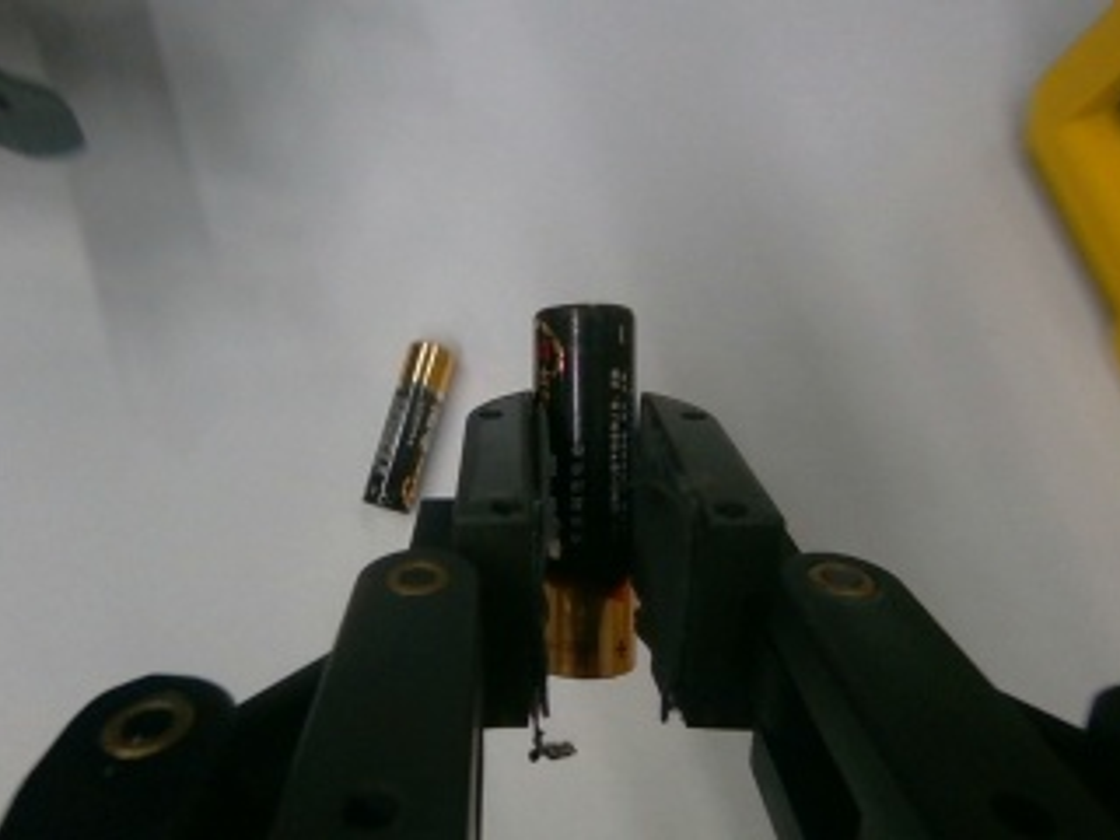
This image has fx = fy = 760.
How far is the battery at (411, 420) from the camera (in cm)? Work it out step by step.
True size ≈ 4.8 cm
Opposite edges: (387, 504), (434, 343)
Size in pixels = √((434 − 387)² + (504 − 343)²) = 168 px
Depth = focal length × true size / size in pixels = 760 × 4.8 / 168 = 21.7 cm
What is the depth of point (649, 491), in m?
0.091
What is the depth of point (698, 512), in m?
0.076
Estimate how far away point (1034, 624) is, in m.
0.208
